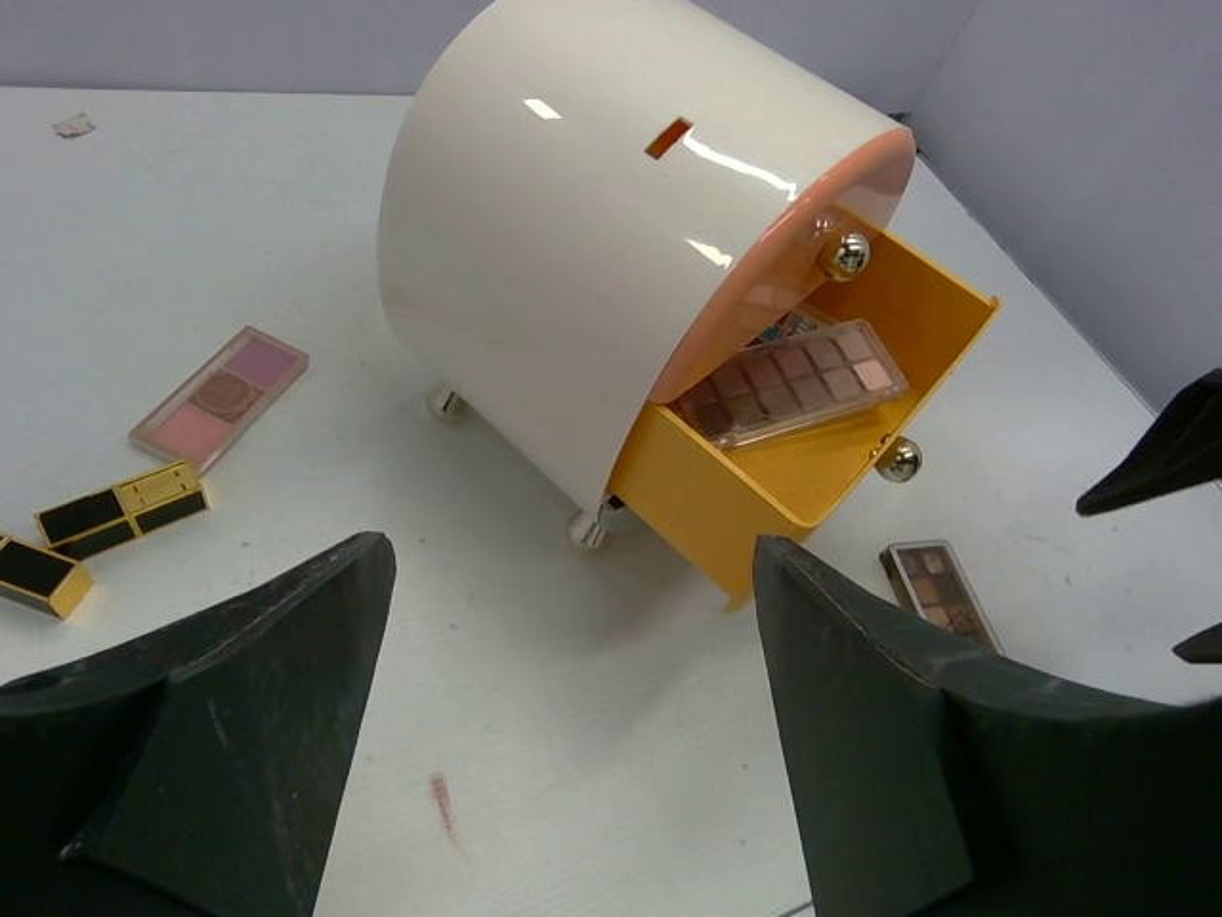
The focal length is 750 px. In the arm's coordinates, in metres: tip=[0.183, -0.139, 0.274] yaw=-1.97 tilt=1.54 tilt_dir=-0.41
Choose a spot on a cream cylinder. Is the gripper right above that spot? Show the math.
Cream cylinder: pixel (621, 182)
Spot straight below the gripper: (438, 829)
Error right in the image ≈ 0.023 m
Error up in the image ≈ 0.188 m
Image right, in the arm's axes = (cos(yaw), sin(yaw)) = (cos(-1.97), sin(-1.97)) = (-0.389, -0.921)
Image up, in the arm's axes = (-sin(yaw), cos(yaw)) = (0.921, -0.389)
Move = error right · image right + error up · image up = 0.023 · (-0.389, -0.921) + 0.188 · (0.921, -0.389) = (0.164, -0.094) m
Target = tip + move = (0.183, -0.139) + (0.164, -0.094) = (0.347, -0.233) m
Length of the move = √(0.164² + (-0.094)²) = 0.189 m
Lined up (within 0.02 m)? 0.189 ≥ 0.02, so no
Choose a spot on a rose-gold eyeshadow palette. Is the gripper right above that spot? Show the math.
Rose-gold eyeshadow palette: pixel (804, 381)
Spot straight below the gripper: (438, 829)
Error right in the image ≈ 0.161 m
Error up in the image ≈ 0.213 m
Image right, in the arm's axes = (cos(yaw), sin(yaw)) = (cos(-1.97), sin(-1.97)) = (-0.389, -0.921)
Image up, in the arm's axes = (-sin(yaw), cos(yaw)) = (0.921, -0.389)
Move = error right · image right + error up · image up = 0.161 · (-0.389, -0.921) + 0.213 · (0.921, -0.389) = (0.134, -0.231) m
Target = tip + move = (0.183, -0.139) + (0.134, -0.231) = (0.317, -0.370) m
Length of the move = √(0.134² + (-0.231)²) = 0.267 m
Lined up (within 0.02 m)? 0.267 ≥ 0.02, so no
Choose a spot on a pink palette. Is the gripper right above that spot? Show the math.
Pink palette: pixel (239, 383)
Spot straight below the gripper: (438, 829)
Error right in the image ≈ -0.154 m
Error up in the image ≈ 0.241 m
Image right, in the arm's axes = (cos(yaw), sin(yaw)) = (cos(-1.97), sin(-1.97)) = (-0.389, -0.921)
Image up, in the arm's axes = (-sin(yaw), cos(yaw)) = (0.921, -0.389)
Move = error right · image right + error up · image up = -0.154 · (-0.389, -0.921) + 0.241 · (0.921, -0.389) = (0.282, 0.048) m
Target = tip + move = (0.183, -0.139) + (0.282, 0.048) = (0.465, -0.091) m
Length of the move = √(0.282² + 0.048²) = 0.286 m
Lined up (within 0.02 m)? 0.286 ≥ 0.02, so no
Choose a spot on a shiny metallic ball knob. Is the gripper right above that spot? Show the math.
Shiny metallic ball knob: pixel (842, 258)
Spot straight below the gripper: (438, 829)
Error right in the image ≈ 0.128 m
Error up in the image ≈ 0.193 m
Image right, in the arm's axes = (cos(yaw), sin(yaw)) = (cos(-1.97), sin(-1.97)) = (-0.389, -0.921)
Image up, in the arm's axes = (-sin(yaw), cos(yaw)) = (0.921, -0.389)
Move = error right · image right + error up · image up = 0.128 · (-0.389, -0.921) + 0.193 · (0.921, -0.389) = (0.128, -0.193) m
Target = tip + move = (0.183, -0.139) + (0.128, -0.193) = (0.311, -0.332) m
Length of the move = √(0.128² + (-0.193)²) = 0.232 m
Lined up (within 0.02 m)? 0.232 ≥ 0.02, so no
